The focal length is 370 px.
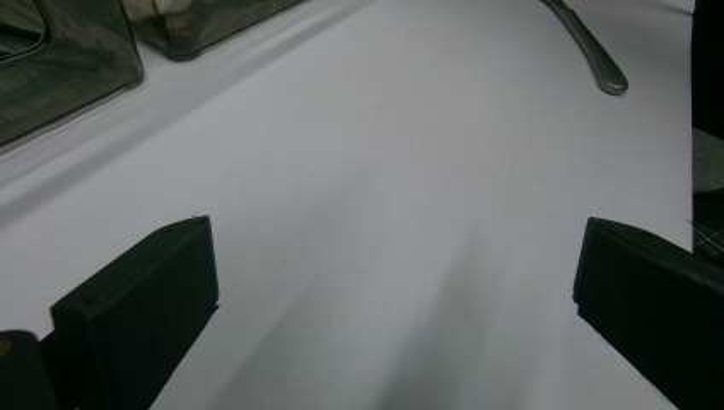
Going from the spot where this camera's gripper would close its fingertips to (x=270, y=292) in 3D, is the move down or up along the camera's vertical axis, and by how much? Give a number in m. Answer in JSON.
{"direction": "down", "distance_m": 0.024}

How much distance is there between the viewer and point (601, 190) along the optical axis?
187 millimetres

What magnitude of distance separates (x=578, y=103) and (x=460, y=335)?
0.184m

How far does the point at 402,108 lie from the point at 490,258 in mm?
96

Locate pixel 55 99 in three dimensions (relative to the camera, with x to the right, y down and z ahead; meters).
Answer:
(-0.125, -0.043, 0.151)

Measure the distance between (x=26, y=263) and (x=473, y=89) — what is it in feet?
0.740

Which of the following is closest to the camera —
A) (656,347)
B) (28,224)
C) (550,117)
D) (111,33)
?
(656,347)

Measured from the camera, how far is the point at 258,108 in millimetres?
185

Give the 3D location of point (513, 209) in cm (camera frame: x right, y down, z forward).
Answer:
(7.0, 0.2, 17.0)

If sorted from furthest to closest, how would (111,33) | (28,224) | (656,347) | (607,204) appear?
(607,204) → (111,33) → (28,224) → (656,347)

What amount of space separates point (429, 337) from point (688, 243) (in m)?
0.142

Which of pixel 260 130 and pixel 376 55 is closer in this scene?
pixel 260 130

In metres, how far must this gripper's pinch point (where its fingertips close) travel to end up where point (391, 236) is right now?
0.039

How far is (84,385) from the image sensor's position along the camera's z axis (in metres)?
0.053

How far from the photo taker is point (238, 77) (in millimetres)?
197

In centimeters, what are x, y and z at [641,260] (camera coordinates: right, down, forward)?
(5.3, 1.1, 6.9)

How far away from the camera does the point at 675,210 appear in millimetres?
186

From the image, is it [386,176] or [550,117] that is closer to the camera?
[386,176]

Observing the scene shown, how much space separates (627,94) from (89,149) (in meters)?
0.315

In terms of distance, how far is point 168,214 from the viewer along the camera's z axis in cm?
14.0

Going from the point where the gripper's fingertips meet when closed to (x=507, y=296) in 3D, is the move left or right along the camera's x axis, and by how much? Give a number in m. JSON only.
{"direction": "right", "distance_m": 0.046}

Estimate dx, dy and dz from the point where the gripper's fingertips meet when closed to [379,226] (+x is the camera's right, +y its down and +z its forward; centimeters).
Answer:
(-0.3, 0.3, 4.0)

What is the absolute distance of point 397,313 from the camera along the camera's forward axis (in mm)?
131

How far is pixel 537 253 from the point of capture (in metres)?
0.156

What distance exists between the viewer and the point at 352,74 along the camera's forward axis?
21.5cm

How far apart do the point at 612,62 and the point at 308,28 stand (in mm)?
212

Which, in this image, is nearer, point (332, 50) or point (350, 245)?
point (350, 245)
